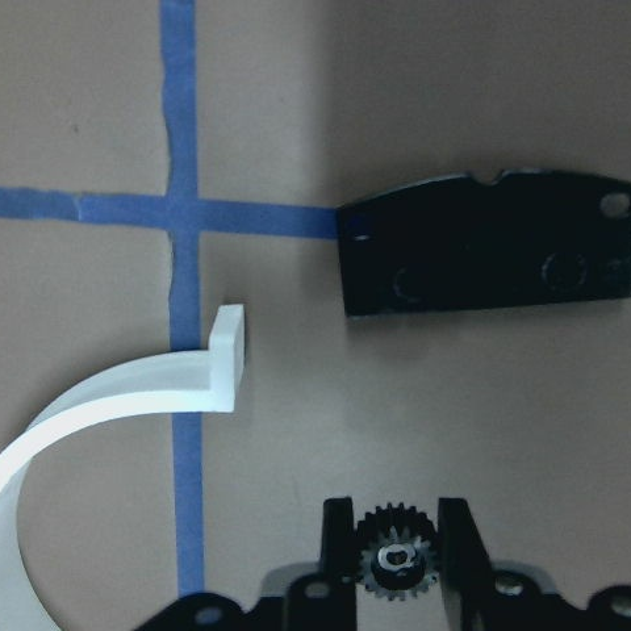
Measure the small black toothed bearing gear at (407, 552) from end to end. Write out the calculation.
Real size ≈ 1.7 cm
Edge pixels: (359, 552), (437, 552)
Size in pixels = 437 − 359 = 78 px
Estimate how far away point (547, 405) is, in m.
0.208
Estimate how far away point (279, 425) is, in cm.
21.1
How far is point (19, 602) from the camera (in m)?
0.227
